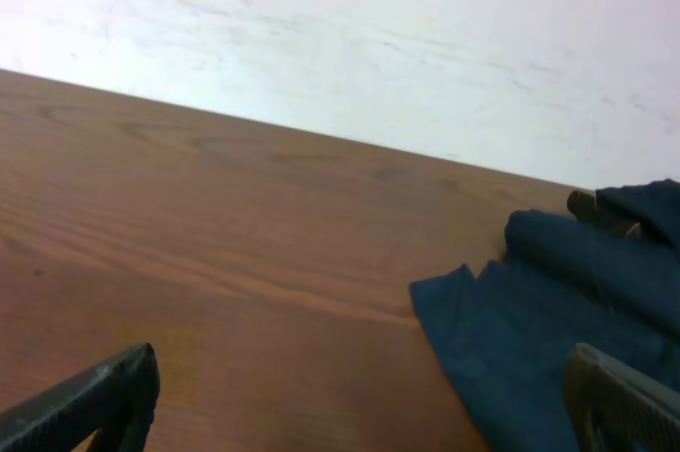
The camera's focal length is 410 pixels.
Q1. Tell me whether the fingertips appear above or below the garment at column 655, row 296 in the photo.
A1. below

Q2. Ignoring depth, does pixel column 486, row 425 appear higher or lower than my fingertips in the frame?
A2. lower

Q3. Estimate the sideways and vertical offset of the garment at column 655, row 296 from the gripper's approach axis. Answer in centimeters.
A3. right by 22.5 centimeters / down by 10.7 centimeters

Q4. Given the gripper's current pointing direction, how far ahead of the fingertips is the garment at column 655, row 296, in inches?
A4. 7.5 inches

